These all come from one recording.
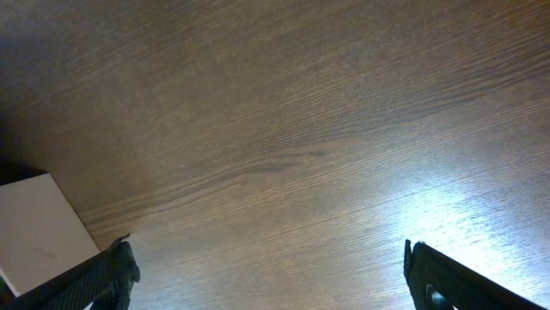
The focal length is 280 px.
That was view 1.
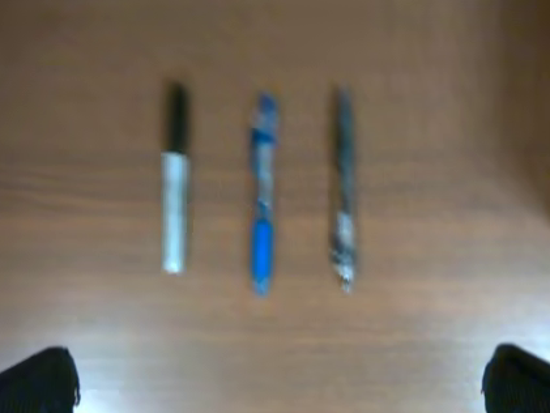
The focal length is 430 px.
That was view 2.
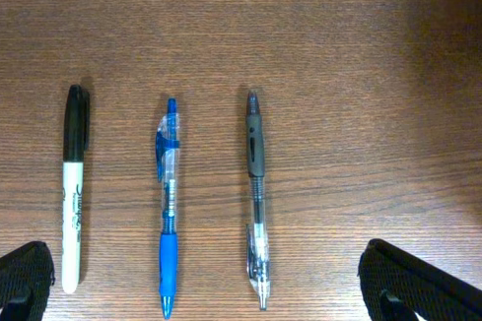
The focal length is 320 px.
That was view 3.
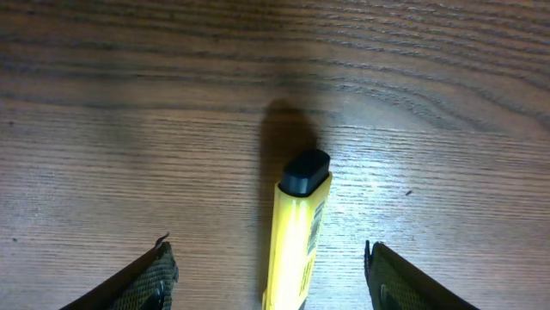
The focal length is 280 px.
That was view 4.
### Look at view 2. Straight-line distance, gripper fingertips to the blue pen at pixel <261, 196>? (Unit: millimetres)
about 217 mm

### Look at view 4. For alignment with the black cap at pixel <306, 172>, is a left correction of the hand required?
no

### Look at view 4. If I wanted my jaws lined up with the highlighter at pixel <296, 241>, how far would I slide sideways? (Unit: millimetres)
right by 9 mm

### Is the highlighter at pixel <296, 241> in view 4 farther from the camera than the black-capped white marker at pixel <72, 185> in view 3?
no

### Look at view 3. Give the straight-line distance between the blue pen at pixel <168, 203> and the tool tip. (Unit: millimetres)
about 116 mm

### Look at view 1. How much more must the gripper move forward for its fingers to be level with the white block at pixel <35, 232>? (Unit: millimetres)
about 166 mm

